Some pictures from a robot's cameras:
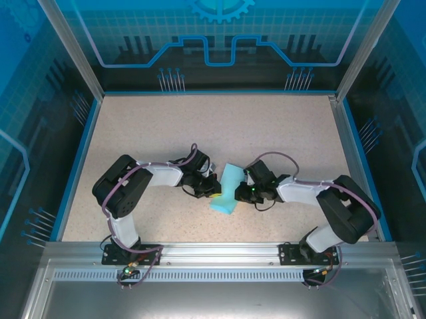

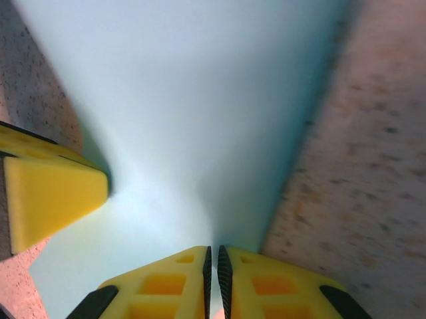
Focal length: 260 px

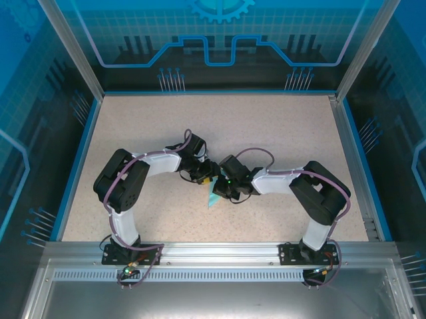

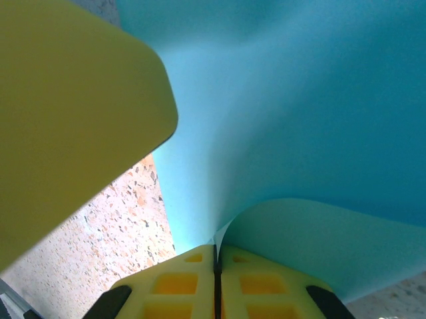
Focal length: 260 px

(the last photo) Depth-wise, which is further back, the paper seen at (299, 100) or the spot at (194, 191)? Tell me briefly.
The spot at (194, 191) lies farther out.
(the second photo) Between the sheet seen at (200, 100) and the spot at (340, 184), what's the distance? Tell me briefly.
4.8 centimeters or so.
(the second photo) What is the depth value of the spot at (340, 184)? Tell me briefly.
The camera is 6.6 centimeters from the spot at (340, 184).
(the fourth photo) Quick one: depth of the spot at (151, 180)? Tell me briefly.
The depth is 10.3 centimeters.
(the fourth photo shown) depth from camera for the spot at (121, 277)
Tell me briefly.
Estimated at 15.3 centimeters.
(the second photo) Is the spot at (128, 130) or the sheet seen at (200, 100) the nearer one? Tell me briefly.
The sheet seen at (200, 100) is the nearer one.
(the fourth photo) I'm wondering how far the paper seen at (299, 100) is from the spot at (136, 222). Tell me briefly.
I get 9.3 centimeters.
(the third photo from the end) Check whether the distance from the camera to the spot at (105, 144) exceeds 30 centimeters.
No.
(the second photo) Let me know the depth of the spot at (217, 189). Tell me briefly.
8.7 centimeters.
